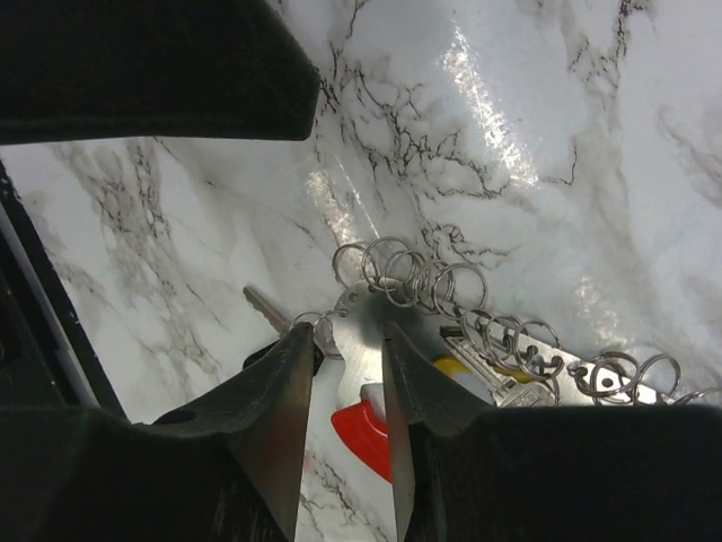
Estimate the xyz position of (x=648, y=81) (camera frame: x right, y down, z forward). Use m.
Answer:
(0.101, -0.068, 0.156)

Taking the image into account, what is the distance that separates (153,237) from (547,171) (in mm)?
186

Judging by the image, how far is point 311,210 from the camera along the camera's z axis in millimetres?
197

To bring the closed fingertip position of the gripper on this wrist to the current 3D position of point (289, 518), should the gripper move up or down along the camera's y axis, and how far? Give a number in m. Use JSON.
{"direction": "down", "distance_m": 0.035}

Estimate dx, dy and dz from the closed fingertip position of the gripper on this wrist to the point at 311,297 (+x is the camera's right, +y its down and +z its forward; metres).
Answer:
(-0.018, -0.009, 0.054)

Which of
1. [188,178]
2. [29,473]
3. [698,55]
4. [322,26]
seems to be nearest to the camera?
[29,473]

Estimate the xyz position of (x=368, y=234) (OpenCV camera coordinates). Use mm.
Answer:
(2, -17, 192)

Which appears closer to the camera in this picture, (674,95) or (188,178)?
(674,95)

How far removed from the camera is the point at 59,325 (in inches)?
10.02

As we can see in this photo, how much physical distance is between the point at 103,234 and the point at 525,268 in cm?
21.0

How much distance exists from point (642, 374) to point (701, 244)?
0.052 meters

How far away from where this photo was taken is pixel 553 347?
0.578 ft

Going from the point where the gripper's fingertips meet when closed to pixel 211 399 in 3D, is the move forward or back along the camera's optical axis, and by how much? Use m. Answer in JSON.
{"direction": "back", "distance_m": 0.063}

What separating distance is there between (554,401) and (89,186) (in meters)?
0.247

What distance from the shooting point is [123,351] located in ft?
0.780

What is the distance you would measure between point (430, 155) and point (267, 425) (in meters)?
0.134

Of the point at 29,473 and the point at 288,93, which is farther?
the point at 288,93

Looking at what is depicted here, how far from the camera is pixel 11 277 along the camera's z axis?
0.839 ft

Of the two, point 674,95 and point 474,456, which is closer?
point 474,456

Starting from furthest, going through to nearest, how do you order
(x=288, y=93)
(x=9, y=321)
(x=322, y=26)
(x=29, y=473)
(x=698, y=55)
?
1. (x=9, y=321)
2. (x=322, y=26)
3. (x=698, y=55)
4. (x=288, y=93)
5. (x=29, y=473)

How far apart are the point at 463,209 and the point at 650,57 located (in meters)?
0.083

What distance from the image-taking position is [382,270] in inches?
7.56

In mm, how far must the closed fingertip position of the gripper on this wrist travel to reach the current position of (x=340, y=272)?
53

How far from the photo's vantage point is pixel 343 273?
197mm

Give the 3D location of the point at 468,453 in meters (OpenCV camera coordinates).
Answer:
(0.009, 0.016, 0.039)

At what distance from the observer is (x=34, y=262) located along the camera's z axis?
250 millimetres

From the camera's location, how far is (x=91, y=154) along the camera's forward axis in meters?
0.227
